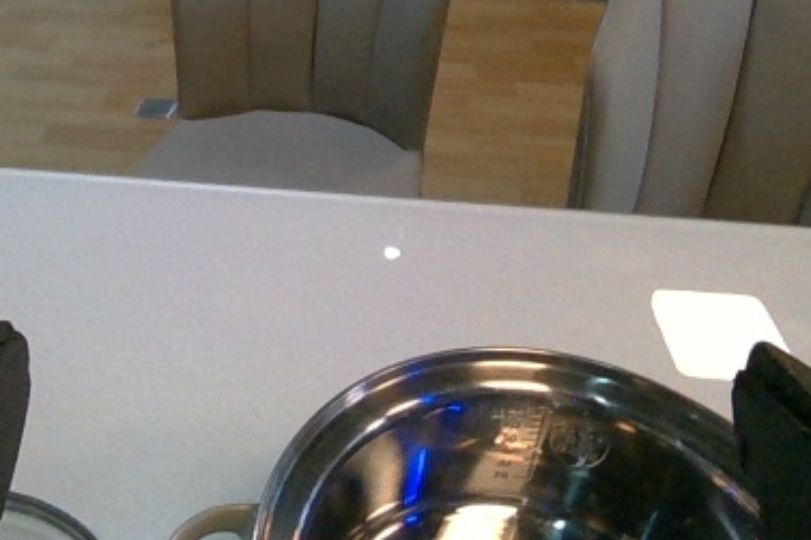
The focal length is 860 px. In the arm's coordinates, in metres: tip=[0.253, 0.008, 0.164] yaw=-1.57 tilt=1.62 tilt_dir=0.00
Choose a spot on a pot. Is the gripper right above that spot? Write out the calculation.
Pot: pixel (489, 513)
Spot straight below the gripper: below the picture
Error right in the picture ≈ 0.092 m
Error up in the picture ≈ 0.215 m
Picture right, in the arm's axes = (cos(yaw), sin(yaw)) = (cos(-1.57), sin(-1.57)) = (0.001, -1.000)
Picture up, in the arm's axes = (-sin(yaw), cos(yaw)) = (1.000, 0.001)
Move = error right · picture right + error up · picture up = 0.092 · (0.001, -1.000) + 0.215 · (1.000, 0.001) = (0.215, -0.092) m
Goal = tip + move = (0.253, 0.008) + (0.215, -0.092) = (0.468, -0.084) m
Length of the move = √(0.215² + (-0.092)²) = 0.234 m
Lined up (within 0.02 m)? 0.234 ≥ 0.02, so no
